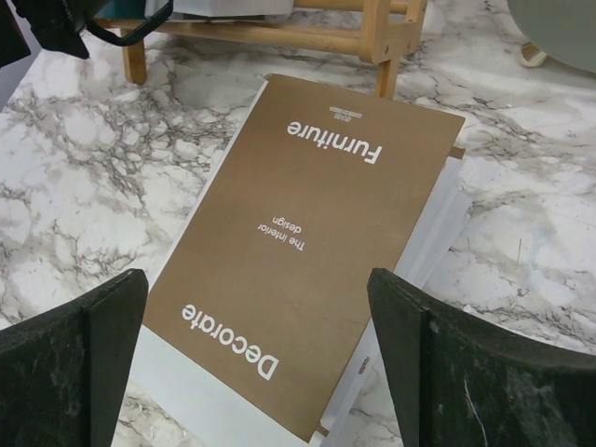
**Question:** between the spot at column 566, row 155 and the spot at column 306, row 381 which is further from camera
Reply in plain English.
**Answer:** Farther: the spot at column 566, row 155

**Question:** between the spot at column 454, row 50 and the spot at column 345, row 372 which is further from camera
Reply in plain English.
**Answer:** Farther: the spot at column 454, row 50

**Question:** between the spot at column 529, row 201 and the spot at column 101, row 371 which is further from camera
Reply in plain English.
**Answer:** Farther: the spot at column 529, row 201

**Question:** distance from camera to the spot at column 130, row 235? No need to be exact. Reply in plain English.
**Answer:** Its depth is about 18 inches.

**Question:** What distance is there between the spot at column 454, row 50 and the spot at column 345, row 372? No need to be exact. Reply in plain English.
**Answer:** The distance is about 14 inches.

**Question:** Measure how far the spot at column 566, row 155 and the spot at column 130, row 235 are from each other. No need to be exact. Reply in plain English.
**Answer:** They're about 17 inches apart.

